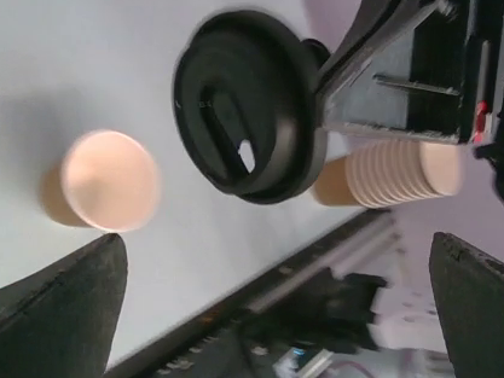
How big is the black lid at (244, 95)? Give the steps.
Actual span ≈ 8.3 cm
Endpoints: (234, 11), (259, 203)
Span in pixels = √((259 − 234)² + (203 − 11)²) = 194 px
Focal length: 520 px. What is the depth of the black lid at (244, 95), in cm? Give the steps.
Depth = focal length × actual span ÷ span in pixels = 520 × 8.3 ÷ 194 = 22.2 cm
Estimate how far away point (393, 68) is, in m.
0.232
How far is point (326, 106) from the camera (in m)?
0.206
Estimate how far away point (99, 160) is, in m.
0.495
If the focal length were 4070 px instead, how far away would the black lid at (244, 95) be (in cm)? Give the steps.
Depth = focal length × actual span ÷ span in pixels = 4070 × 8.3 ÷ 194 = 174.1 cm
